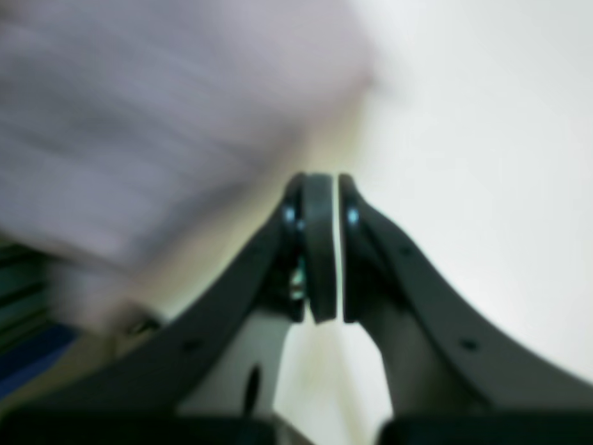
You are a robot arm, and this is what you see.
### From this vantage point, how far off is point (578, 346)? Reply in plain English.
The z-distance from the camera to point (578, 346) is 20.4 cm.

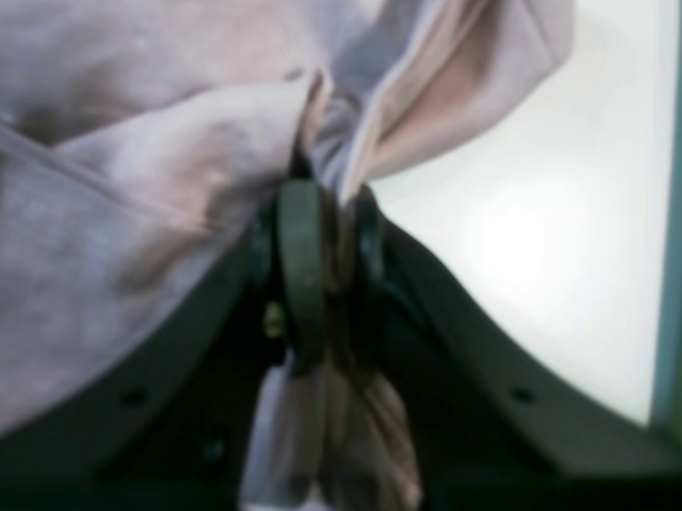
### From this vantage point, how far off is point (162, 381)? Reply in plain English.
The z-distance from the camera to point (162, 381) is 6.1 cm.

